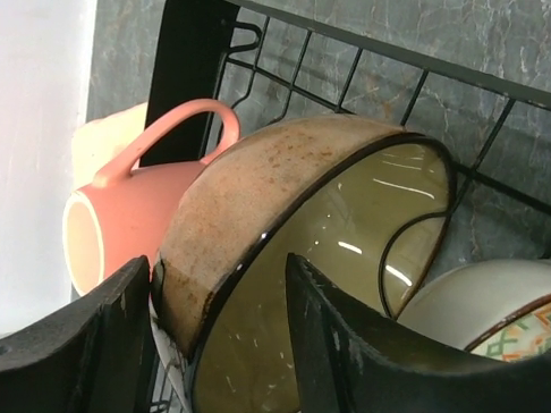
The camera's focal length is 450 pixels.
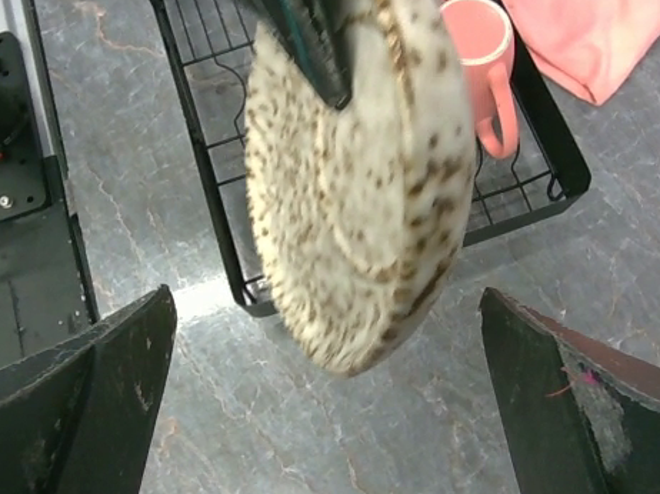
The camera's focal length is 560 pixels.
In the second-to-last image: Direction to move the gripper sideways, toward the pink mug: left.
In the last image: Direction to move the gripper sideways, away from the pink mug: left.
